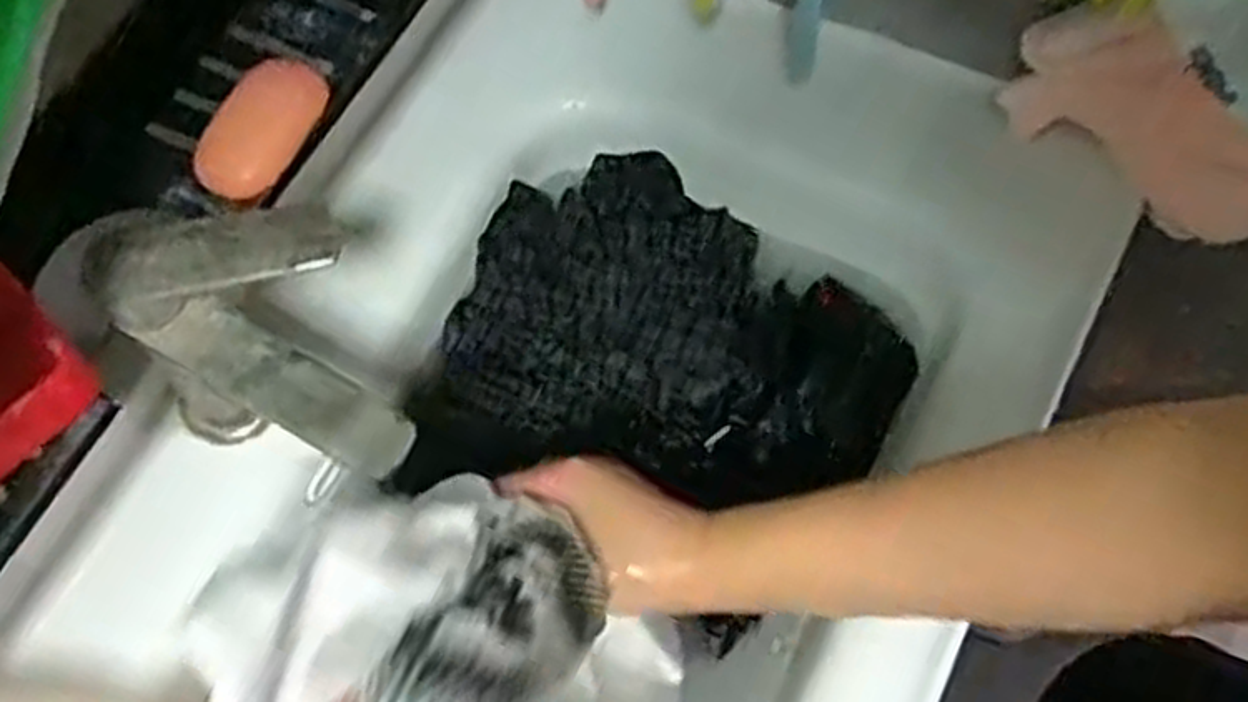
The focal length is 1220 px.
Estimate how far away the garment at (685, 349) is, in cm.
76.5
